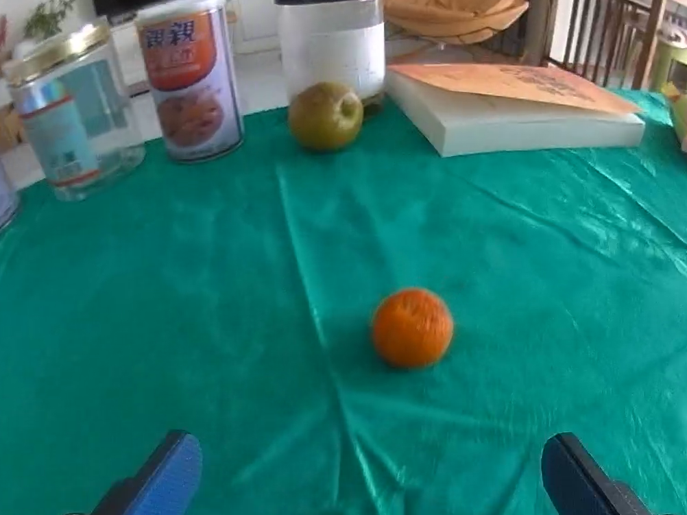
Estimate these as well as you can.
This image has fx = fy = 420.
Operator: For which would a laser rangefinder at the camera measure a shorter light flight time: the thick book or the orange at column 412, row 328?
A. the thick book B. the orange
Robot: B. the orange
Operator: In a depth image where larger numbers mean farther from the camera, which would have the larger value, the orange at column 412, row 328 or the greenish-brown pear?
A. the orange B. the greenish-brown pear
Robot: B. the greenish-brown pear
Operator: If you pull the gold lid toward the centre of the photo, on which side of it are you, left or right?
A. left B. right
Robot: B. right
Operator: If something struck the thick book on its left as seen in the photo, would the thick book move toward the middle or the edge of the frame?
A. the edge B. the middle
Robot: A. the edge
Operator: If you trim the photo inward from its right edge, which gets cut off first, the greenish-brown pear or the gold lid?
A. the gold lid B. the greenish-brown pear
Robot: B. the greenish-brown pear
Operator: If the arm must grab whichever item is horizontally nearer the left edge of the image, which does it take, the greenish-brown pear or the thick book?
A. the greenish-brown pear B. the thick book
Robot: A. the greenish-brown pear
